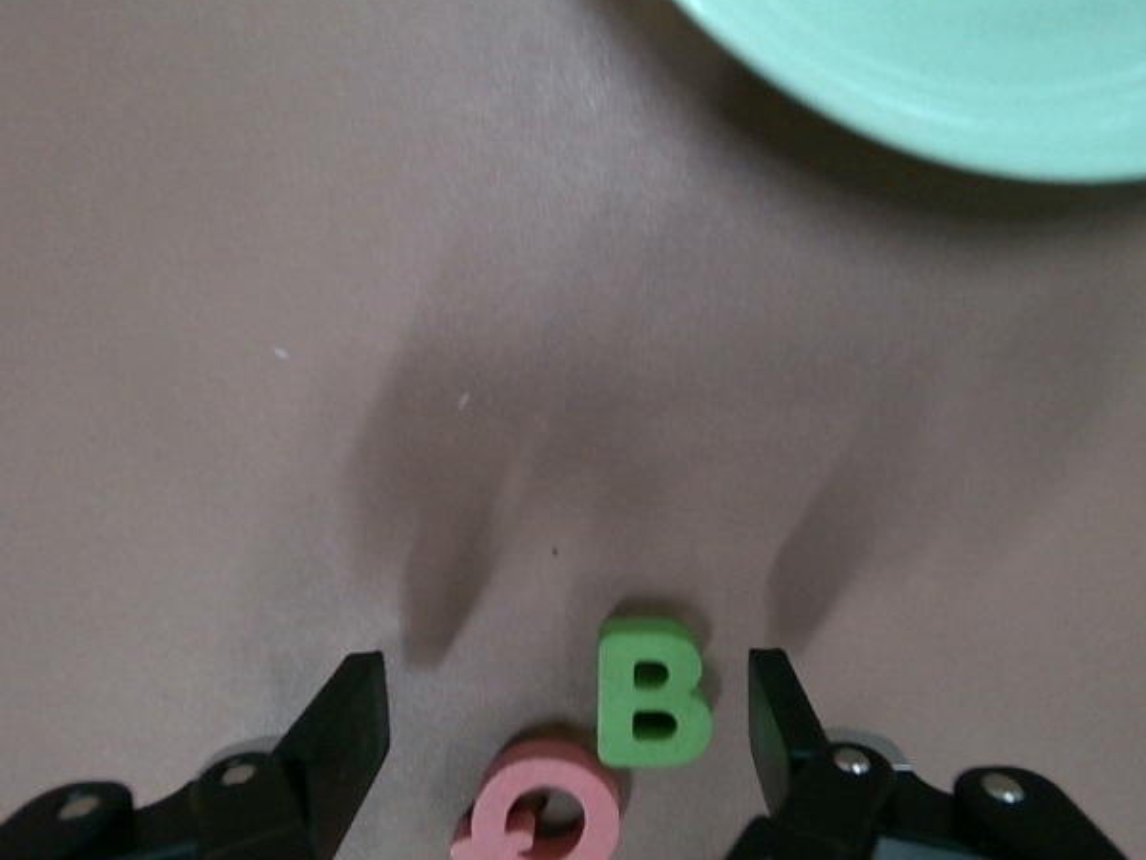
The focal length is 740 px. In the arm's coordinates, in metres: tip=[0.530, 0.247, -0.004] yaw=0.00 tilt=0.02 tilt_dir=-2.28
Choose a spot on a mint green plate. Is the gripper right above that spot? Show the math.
Mint green plate: pixel (1051, 62)
Going straight down, the gripper lands at: (567, 668)
Error right in the image ≈ 0.095 m
Error up in the image ≈ 0.126 m
Image right, in the arm's axes = (cos(yaw), sin(yaw)) = (cos(0.00), sin(0.00)) = (1.000, 0.000)
Image up, in the arm's axes = (-sin(yaw), cos(yaw)) = (0.000, 1.000)
Move = error right × image right + error up × image up = 0.095 × (1.000, 0.000) + 0.126 × (0.000, 1.000) = (0.095, 0.126) m
Target = tip + move = (0.530, 0.247) + (0.095, 0.126) = (0.625, 0.373) m
Length of the move = √(0.095² + 0.126²) = 0.158 m
Lined up (within 0.02 m)? 0.158 ≥ 0.02, so no
